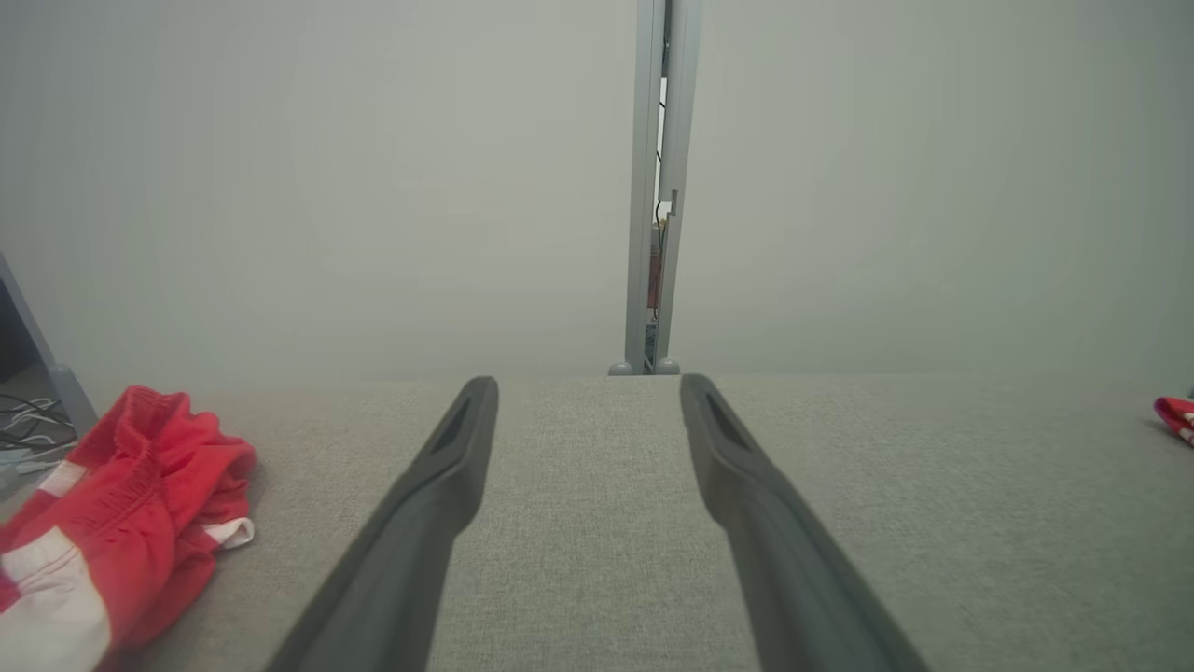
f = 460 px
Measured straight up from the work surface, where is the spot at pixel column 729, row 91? 26.3 centimeters
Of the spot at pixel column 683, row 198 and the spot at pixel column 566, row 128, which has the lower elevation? The spot at pixel column 683, row 198
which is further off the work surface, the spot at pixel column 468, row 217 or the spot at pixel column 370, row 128 The spot at pixel column 370, row 128
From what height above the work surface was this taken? 19.1 centimeters
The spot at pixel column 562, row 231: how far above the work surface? 9.2 centimeters
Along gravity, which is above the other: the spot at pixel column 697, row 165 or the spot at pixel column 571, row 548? The spot at pixel column 697, row 165
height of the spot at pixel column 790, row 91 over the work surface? 26.5 centimeters
